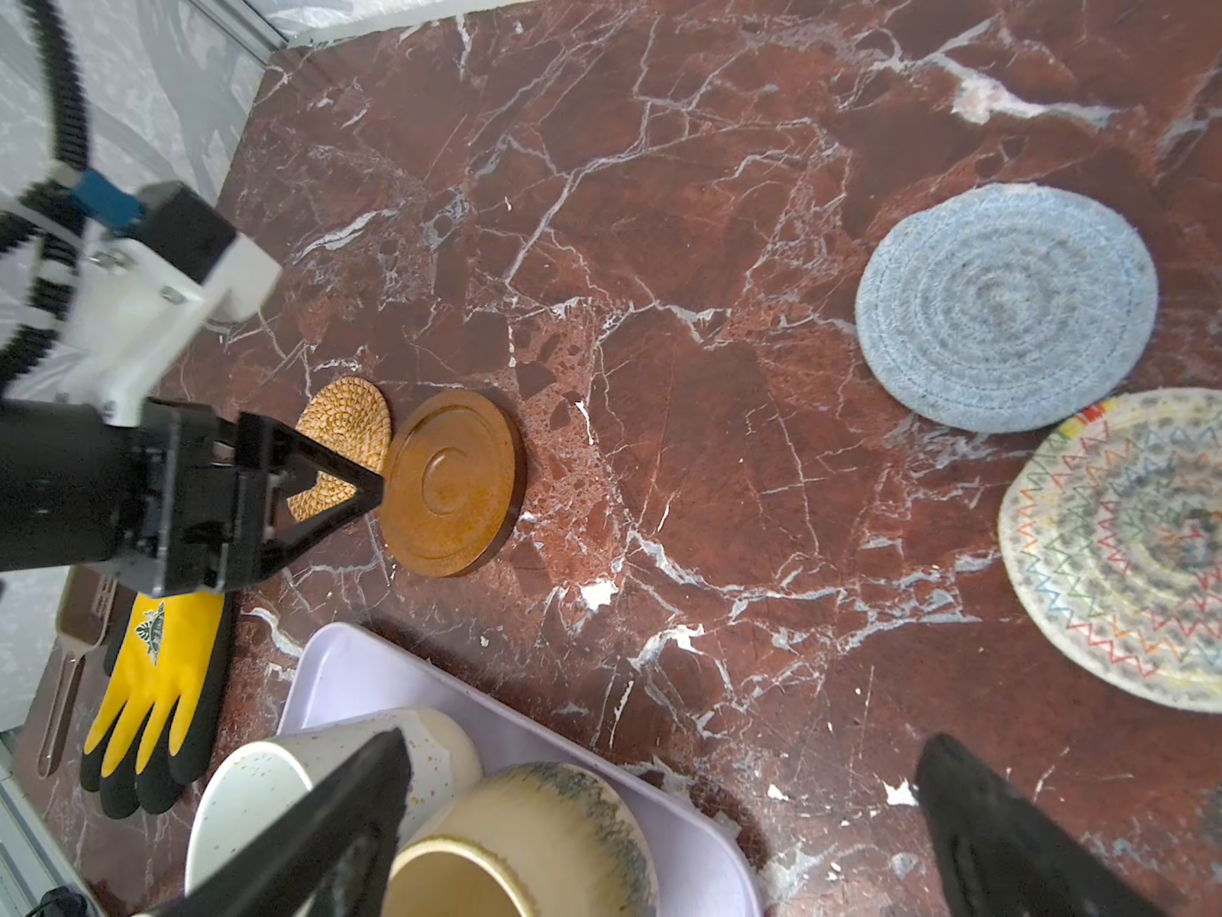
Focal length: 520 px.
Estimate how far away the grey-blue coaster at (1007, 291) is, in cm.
22.3
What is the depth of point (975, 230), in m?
0.23
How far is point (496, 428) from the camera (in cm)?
31.1
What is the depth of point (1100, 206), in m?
0.21
